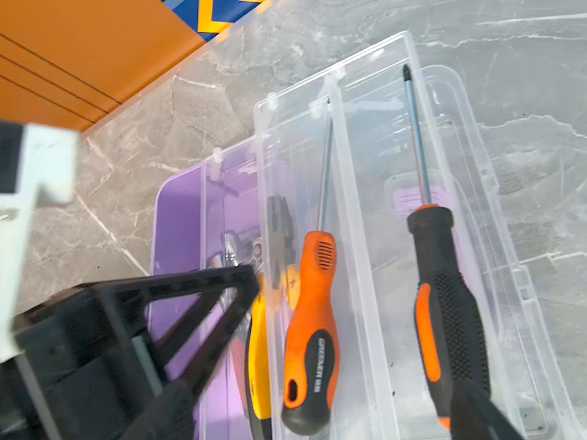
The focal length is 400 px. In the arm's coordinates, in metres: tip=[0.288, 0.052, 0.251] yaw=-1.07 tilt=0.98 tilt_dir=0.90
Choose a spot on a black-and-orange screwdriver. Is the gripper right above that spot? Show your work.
Black-and-orange screwdriver: pixel (445, 310)
Where the gripper would land: (434, 379)
Offset right in the image ≈ 0.009 m
Offset up in the image ≈ 0.027 m
Image right, in the arm's axes = (cos(yaw), sin(yaw)) = (cos(-1.07), sin(-1.07)) = (0.480, -0.877)
Image up, in the arm's axes = (-sin(yaw), cos(yaw)) = (0.877, 0.480)
Move = offset right · image right + offset up · image up = 0.009 · (0.480, -0.877) + 0.027 · (0.877, 0.480) = (0.028, 0.005) m
New position = tip + move = (0.288, 0.052) + (0.028, 0.005) = (0.316, 0.057) m
Length of the move = √(0.028² + 0.005²) = 0.028 m
Lined up (within 0.02 m)? 0.028 ≥ 0.02, so no
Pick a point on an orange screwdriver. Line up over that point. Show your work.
Orange screwdriver: pixel (313, 340)
Where the gripper would land: (434, 379)
Offset right in the image ≈ -0.064 m
Offset up in the image ≈ 0.017 m
Image right, in the arm's axes = (cos(yaw), sin(yaw)) = (cos(-1.07), sin(-1.07)) = (0.480, -0.877)
Image up, in the arm's axes = (-sin(yaw), cos(yaw)) = (0.877, 0.480)
Move = offset right · image right + offset up · image up = -0.064 · (0.480, -0.877) + 0.017 · (0.877, 0.480) = (-0.016, 0.064) m
New position = tip + move = (0.288, 0.052) + (-0.016, 0.064) = (0.272, 0.116) m
Length of the move = √((-0.016)² + 0.064²) = 0.066 m
Already lined up (within 0.02 m)? 0.066 ≥ 0.02, so no
